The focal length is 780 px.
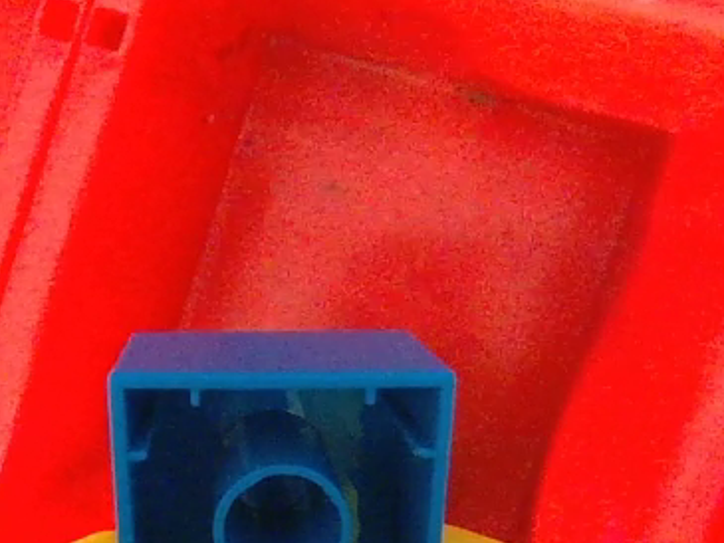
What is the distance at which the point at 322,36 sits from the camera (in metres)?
0.184

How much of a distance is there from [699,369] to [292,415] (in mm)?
70

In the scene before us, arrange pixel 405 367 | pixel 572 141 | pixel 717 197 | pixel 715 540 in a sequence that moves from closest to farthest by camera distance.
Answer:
1. pixel 405 367
2. pixel 715 540
3. pixel 717 197
4. pixel 572 141

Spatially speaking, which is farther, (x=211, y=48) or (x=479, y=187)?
(x=479, y=187)

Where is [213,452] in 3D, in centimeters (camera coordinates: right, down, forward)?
(-1.7, 2.1, 8.7)

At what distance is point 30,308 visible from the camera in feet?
0.420

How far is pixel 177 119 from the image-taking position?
0.517 feet

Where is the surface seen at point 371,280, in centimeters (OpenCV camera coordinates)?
(0.2, 0.2, 20.0)

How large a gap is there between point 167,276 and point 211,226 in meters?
0.025

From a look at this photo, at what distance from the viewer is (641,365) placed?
0.148 meters

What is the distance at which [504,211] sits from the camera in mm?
197

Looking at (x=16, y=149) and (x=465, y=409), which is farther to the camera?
(x=465, y=409)

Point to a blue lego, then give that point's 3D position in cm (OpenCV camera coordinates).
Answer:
[282,496], at (-0.9, 2.6, 8.9)

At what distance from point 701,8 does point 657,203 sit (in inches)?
2.30

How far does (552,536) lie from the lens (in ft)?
0.528

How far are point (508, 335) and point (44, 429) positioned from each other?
0.112 metres

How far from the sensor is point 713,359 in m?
0.123

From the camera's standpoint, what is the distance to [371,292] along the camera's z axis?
20.0 cm
